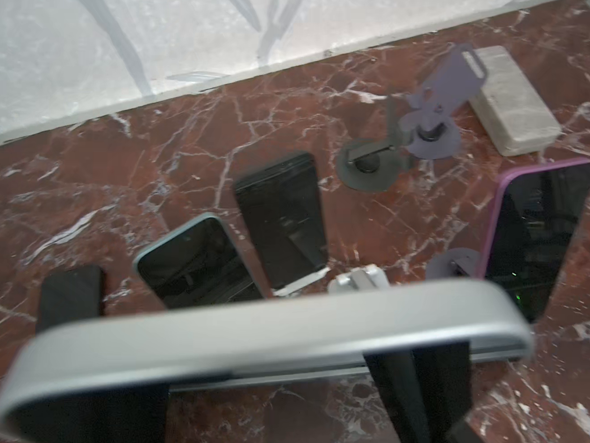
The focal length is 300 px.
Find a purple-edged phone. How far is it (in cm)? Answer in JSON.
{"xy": [540, 198], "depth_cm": 21.5}
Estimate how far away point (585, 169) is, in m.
0.208
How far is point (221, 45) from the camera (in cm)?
48.6
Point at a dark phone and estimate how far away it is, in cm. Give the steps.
Pixel: (277, 194)
Edges: (249, 235), (320, 208)
Size in pixels = √((320 - 249)² + (235 - 208)²) = 76 px
Real size ≈ 6.9 cm
Depth = focal length × real size / size in pixels = 300 × 6.9 / 76 = 27.2 cm
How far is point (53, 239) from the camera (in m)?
0.390
